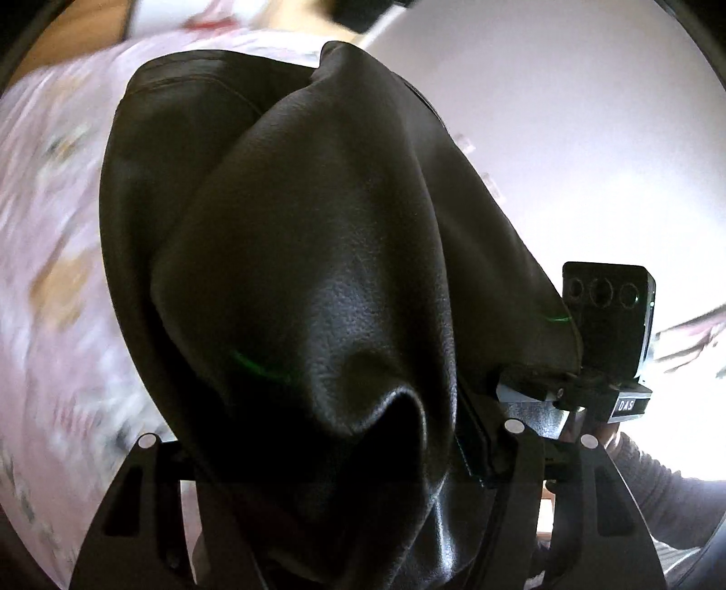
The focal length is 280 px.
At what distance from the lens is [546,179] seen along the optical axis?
51.39 inches

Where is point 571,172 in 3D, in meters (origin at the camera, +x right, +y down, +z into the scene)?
(1.204, -0.776, 1.170)

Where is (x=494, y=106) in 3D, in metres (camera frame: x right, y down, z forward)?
(0.815, -1.259, 1.304)

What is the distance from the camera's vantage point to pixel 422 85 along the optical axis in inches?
60.46

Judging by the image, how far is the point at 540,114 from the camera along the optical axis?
44.42 inches

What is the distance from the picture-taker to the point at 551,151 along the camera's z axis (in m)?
1.201

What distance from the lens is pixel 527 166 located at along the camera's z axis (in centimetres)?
135.7

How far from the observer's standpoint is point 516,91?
1.150 m

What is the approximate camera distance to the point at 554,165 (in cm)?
123.0

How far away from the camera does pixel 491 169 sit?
60.30 inches

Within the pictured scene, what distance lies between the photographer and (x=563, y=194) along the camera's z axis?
1.268 metres

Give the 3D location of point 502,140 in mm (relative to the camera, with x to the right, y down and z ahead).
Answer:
(862, -1039, 1383)
